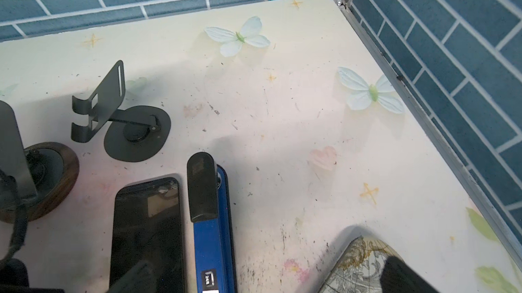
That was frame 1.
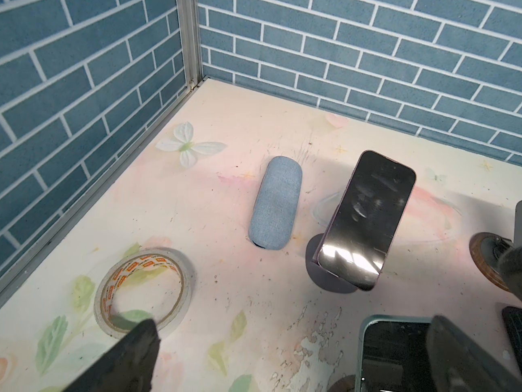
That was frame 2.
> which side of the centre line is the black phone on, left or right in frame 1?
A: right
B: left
B
